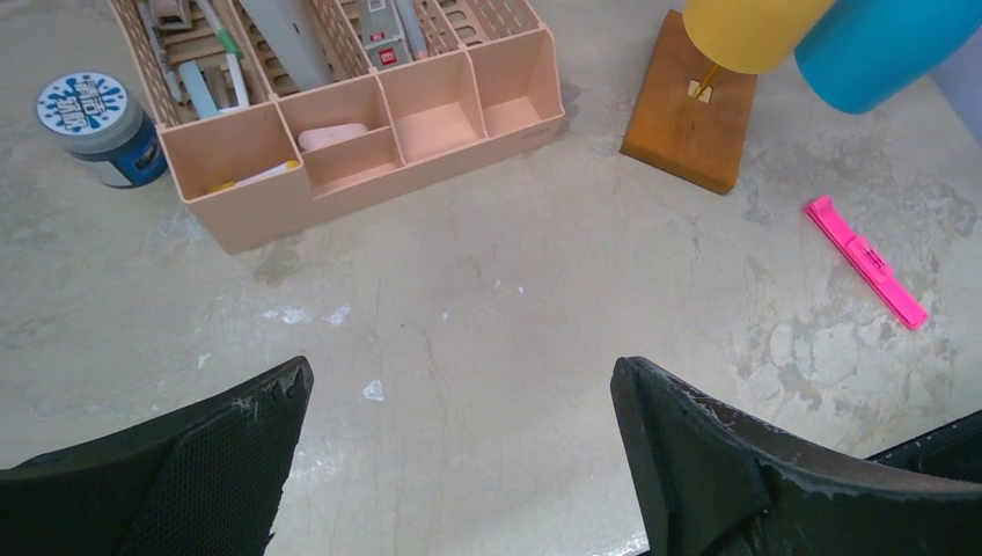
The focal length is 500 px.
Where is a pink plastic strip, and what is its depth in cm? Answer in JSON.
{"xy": [854, 246], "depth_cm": 50.8}
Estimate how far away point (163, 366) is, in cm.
37.8
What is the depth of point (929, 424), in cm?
46.2
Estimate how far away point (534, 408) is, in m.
0.411
